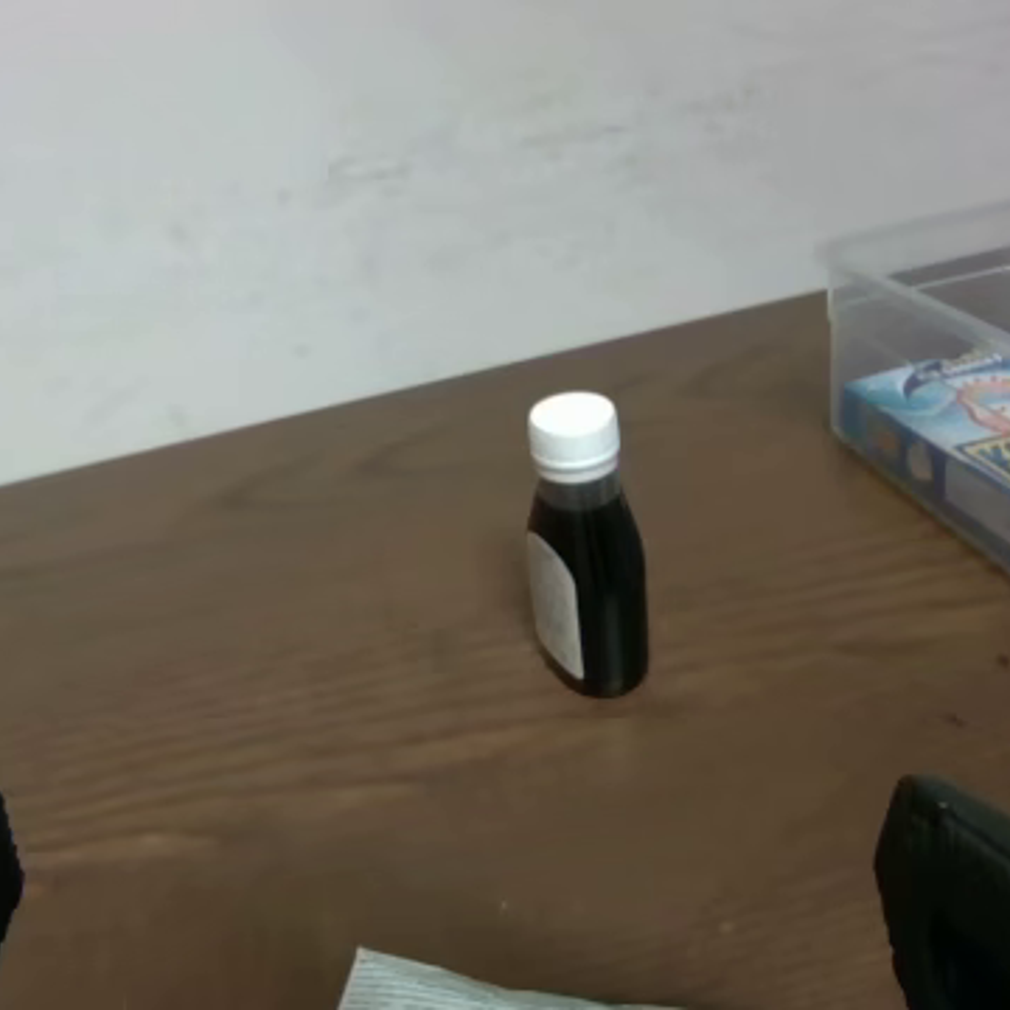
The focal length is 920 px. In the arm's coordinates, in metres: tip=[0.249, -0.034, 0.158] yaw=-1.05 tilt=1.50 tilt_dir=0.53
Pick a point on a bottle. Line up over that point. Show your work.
Bottle: pixel (590, 593)
Where the gripper would land: below the picture
Offset right in the picture ~ 0.041 m
Offset up in the picture ~ 0.196 m
Picture right, in the arm's axes = (cos(yaw), sin(yaw)) = (cos(-1.05), sin(-1.05)) = (0.498, -0.867)
Picture up, in the arm's axes = (-sin(yaw), cos(yaw)) = (0.867, 0.498)
Move = offset right * picture right + offset up * picture up = 0.041 * (0.498, -0.867) + 0.196 * (0.867, 0.498) = (0.190, 0.062) m
New position = tip + move = (0.249, -0.034) + (0.190, 0.062) = (0.439, 0.028) m
Distance to move = sqrt(0.190**2 + 0.062**2) = 0.200 m
Lined up to begin with (within 0.02 m)? 0.200 >= 0.02, so no
